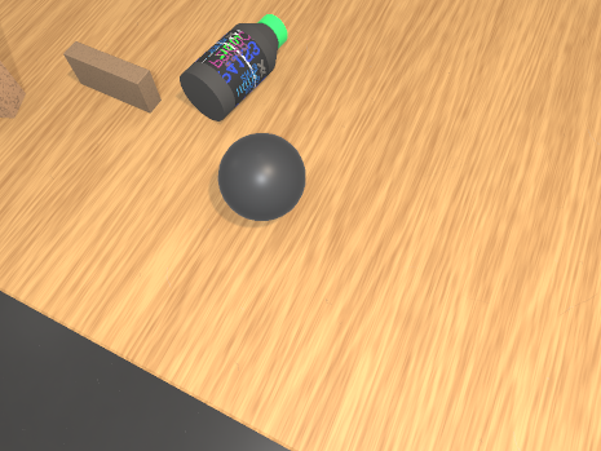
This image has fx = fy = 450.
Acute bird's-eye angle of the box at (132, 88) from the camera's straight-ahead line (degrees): 63
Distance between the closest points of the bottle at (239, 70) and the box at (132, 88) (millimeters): 26
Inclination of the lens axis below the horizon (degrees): 64
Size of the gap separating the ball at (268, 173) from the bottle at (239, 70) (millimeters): 47
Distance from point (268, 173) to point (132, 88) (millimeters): 172
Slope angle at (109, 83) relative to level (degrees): 90
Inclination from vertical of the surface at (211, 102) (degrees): 0
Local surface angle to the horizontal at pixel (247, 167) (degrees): 24
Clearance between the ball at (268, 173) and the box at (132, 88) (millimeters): 111
